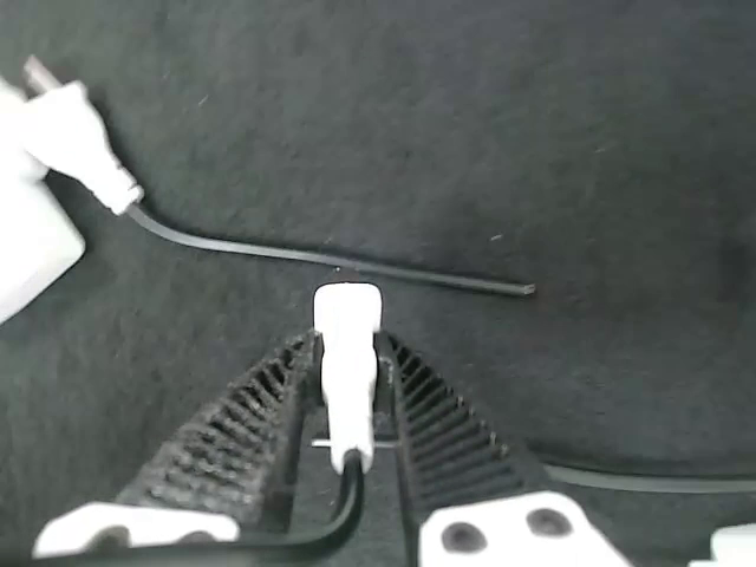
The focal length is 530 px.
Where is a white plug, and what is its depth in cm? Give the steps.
Location: (346, 343)
Edges: (321, 378), (376, 378)
Span in pixels = 376 − 321 = 55 px
Actual span ≈ 1.2 cm
Depth = focal length × actual span ÷ span in pixels = 530 × 1.2 ÷ 55 = 11.6 cm
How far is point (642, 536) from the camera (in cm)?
16.6
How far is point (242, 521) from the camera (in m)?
0.08
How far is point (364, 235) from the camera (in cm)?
16.9
